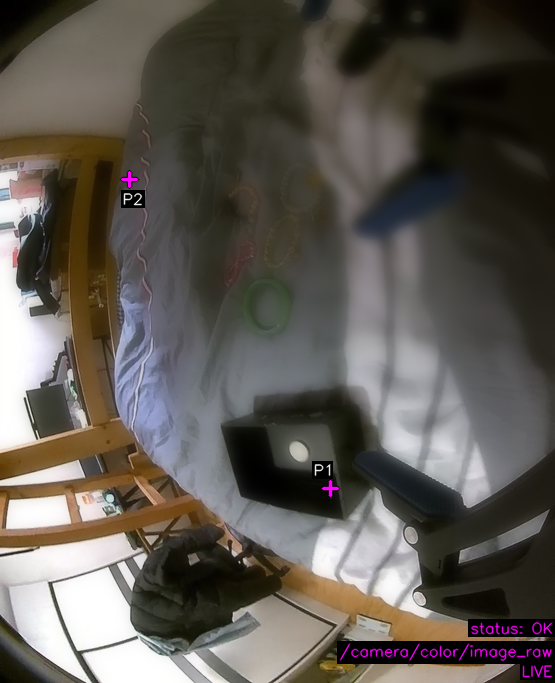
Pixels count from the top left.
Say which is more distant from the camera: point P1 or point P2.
point P2
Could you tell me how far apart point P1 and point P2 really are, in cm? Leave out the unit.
82.4
